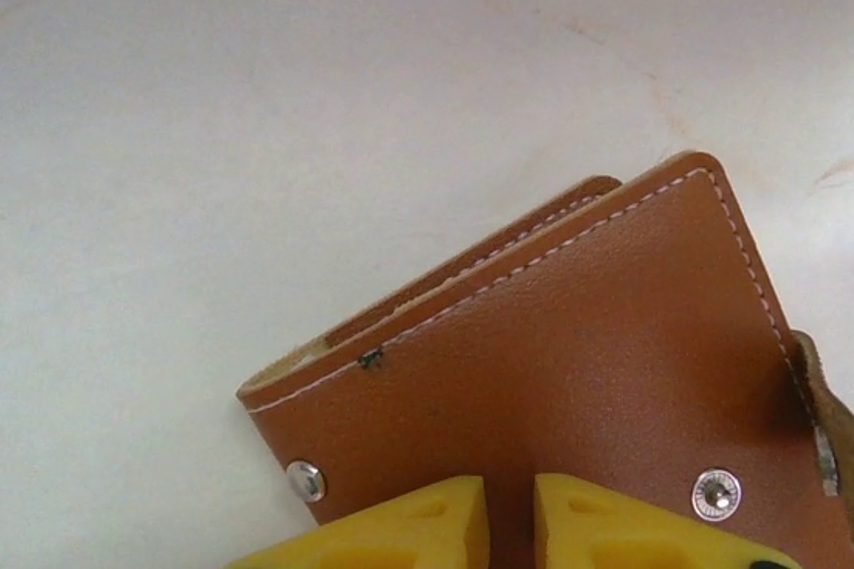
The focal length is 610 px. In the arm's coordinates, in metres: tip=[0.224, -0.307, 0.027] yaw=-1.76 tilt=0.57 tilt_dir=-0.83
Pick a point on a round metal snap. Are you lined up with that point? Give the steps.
Round metal snap: at (718, 487)
Spot straight below the gripper: (506, 503)
Gap right in the picture ≈ 0.035 m
Gap up in the picture ≈ 0.001 m
Picture right, in the arm's axes = (cos(yaw), sin(yaw)) = (cos(-1.76), sin(-1.76)) = (-0.188, -0.982)
Picture up, in the arm's axes = (-sin(yaw), cos(yaw)) = (0.982, -0.188)
Move = gap right × picture right + gap up × picture up = 0.035 × (-0.188, -0.982) + 0.001 × (0.982, -0.188) = (-0.006, -0.035) m
New position = tip + move = (0.224, -0.307) + (-0.006, -0.035) = (0.218, -0.342) m
Length of the move = √((-0.006)² + (-0.035)²) = 0.036 m
Lined up (within 0.02 m)? 0.036 ≥ 0.02, so no
